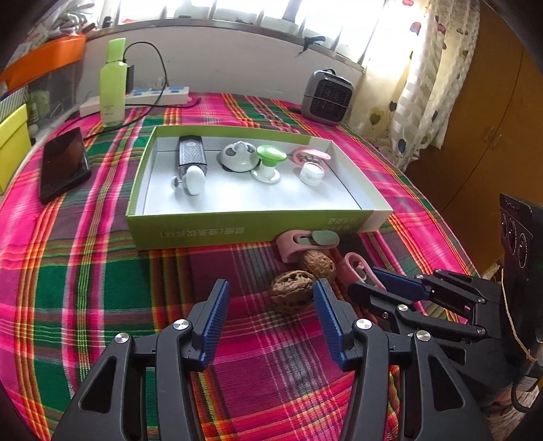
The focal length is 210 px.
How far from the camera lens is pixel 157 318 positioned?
0.108 meters

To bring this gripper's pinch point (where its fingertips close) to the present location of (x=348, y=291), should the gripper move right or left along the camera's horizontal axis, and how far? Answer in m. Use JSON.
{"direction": "right", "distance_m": 0.059}

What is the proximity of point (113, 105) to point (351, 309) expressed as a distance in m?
0.393

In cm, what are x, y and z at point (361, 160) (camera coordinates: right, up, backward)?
(17.3, 13.4, -36.0)

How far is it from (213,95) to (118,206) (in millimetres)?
417

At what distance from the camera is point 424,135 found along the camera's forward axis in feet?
2.368

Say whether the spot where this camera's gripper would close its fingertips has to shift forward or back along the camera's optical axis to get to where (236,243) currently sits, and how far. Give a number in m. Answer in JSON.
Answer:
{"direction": "forward", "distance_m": 0.027}

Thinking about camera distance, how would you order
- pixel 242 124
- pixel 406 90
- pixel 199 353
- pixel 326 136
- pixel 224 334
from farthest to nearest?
1. pixel 406 90
2. pixel 326 136
3. pixel 242 124
4. pixel 224 334
5. pixel 199 353

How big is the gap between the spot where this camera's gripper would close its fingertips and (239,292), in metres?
0.024

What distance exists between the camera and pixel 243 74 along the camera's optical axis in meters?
0.493

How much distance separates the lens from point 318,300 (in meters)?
0.107

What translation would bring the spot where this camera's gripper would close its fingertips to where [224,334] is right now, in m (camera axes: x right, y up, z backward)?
(-0.028, -0.029, 0.016)

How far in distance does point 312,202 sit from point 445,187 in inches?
39.65

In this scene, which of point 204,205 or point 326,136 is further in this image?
point 326,136

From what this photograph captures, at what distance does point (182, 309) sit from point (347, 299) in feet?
0.403

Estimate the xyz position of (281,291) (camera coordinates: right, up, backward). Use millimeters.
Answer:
(6, -36, -122)

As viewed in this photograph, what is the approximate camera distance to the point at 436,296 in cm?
12.5

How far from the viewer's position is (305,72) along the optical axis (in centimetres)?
53.9

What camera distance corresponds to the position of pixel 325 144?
280mm

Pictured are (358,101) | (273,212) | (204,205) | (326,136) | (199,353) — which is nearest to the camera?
(199,353)

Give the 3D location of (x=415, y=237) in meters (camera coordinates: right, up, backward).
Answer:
(0.201, -0.009, -0.243)

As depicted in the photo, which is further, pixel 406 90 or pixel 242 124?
pixel 406 90

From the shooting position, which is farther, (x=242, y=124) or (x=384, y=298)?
(x=242, y=124)

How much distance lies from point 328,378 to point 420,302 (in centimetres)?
13.6

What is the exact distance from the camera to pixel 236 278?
143 mm

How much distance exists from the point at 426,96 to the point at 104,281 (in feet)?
2.722

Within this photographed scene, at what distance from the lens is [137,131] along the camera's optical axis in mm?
238
